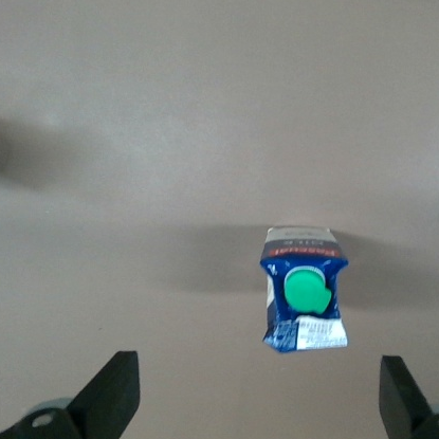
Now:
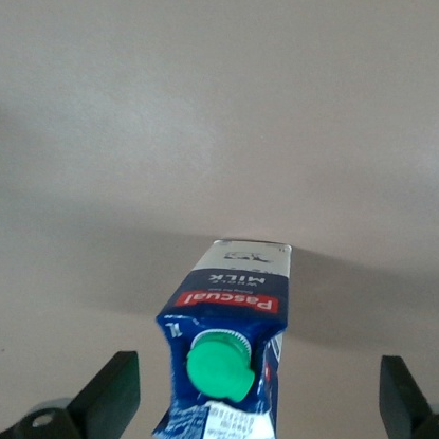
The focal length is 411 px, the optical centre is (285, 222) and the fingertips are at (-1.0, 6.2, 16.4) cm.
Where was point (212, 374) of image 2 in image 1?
[302, 296]
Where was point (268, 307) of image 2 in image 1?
[332, 254]
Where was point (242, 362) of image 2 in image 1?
[322, 285]
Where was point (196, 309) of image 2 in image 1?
[284, 256]
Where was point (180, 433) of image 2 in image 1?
[281, 339]
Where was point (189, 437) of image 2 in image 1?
[287, 342]
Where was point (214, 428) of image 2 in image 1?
[304, 334]
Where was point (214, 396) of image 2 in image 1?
[303, 311]
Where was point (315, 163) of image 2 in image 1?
[344, 164]
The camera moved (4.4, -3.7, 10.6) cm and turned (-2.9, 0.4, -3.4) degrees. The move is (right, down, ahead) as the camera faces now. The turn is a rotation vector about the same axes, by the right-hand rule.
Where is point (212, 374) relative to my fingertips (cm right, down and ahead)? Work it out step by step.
Same point in image 1: (302, 296)
Lens distortion: small
Corrected for the turn = (302, 296) rotated by (2.9, -0.4, 3.4) degrees = (295, 275)
Disparity in y = 275 - 374 = -99 px
Pixels from centre = 275 - 222 = 53 px
Depth = (focal length * move down - pixels from centre * move ahead) / disparity = (411 * (-3.7) - 53 * 10.6) / (-99) = (-1520.7 - 561.8) / (-99) = -2082.5 / (-99) = 21.0 cm
Right of the camera = (x - centre x) * depth / focal length = (212 - 285) * 21.0 / 411 = -3.7 cm
Down from the camera = (y - centre y) * depth / focal length = (374 - 222) * 21.0 / 411 = 7.8 cm
From the fingertips = (right, down, depth) - fingertips = (-3.7, 7.8, 21.0) - (-1.0, 6.2, 16.4) = (-2.7, 1.6, 4.6) cm
Between the fingers? no
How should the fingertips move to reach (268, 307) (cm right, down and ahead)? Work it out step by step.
Same point in image 1: (332, 254)
Lens distortion: small
Corrected for the turn = (332, 254) rotated by (2.9, -0.4, 3.4) degrees = (328, 236)
Disparity in y = 236 - 307 = -71 px
Pixels from centre = 236 - 222 = 14 px
Depth = (focal length * move down - pixels from centre * move ahead) / disparity = (411 * (-3.7) - 14 * 10.6) / (-71) = (-1520.7 - 148.4) / (-71) = -1669.1 / (-71) = 23.5 cm
Right of the camera = (x - centre x) * depth / focal length = (268 - 285) * 23.5 / 411 = -1.0 cm
Down from the camera = (y - centre y) * depth / focal length = (307 - 222) * 23.5 / 411 = 4.9 cm
From the fingertips = (right, down, depth) - fingertips = (-1.0, 4.9, 23.5) - (-1.0, 6.2, 16.4) = (0.0, -1.3, 7.1) cm
Between the fingers? no
